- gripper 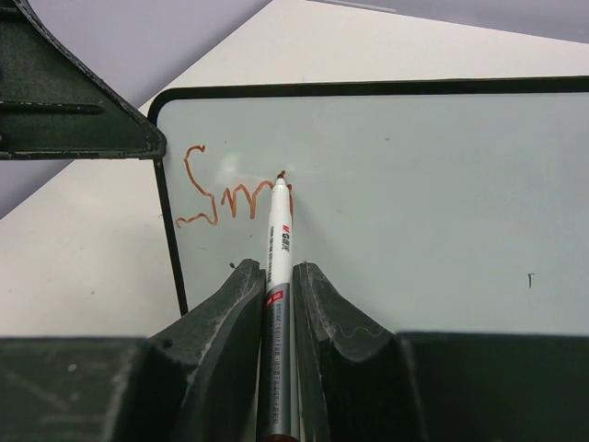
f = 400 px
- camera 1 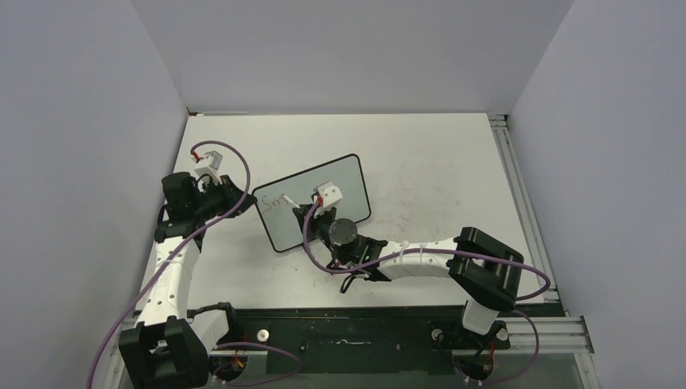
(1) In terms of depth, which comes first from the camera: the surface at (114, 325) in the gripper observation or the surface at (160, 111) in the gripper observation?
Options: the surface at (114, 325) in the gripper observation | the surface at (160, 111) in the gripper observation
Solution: the surface at (160, 111) in the gripper observation
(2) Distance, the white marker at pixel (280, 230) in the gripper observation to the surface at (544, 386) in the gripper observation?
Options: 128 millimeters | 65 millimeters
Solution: 128 millimeters
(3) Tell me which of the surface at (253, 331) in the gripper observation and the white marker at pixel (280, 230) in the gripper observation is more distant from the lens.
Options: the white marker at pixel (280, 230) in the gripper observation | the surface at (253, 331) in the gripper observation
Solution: the white marker at pixel (280, 230) in the gripper observation
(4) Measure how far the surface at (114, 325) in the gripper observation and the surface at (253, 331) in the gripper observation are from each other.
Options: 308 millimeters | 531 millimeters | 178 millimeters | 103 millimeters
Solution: 308 millimeters
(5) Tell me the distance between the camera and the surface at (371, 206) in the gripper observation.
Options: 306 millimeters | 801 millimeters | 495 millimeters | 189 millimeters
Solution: 189 millimeters
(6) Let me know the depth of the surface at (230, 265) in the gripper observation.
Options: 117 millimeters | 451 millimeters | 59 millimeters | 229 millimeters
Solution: 229 millimeters
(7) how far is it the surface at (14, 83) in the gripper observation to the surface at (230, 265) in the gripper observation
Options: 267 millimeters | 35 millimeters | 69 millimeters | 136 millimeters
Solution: 136 millimeters
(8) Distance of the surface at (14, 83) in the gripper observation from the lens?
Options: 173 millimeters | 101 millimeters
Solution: 173 millimeters
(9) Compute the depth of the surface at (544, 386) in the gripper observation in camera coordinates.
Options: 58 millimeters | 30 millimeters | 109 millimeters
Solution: 30 millimeters
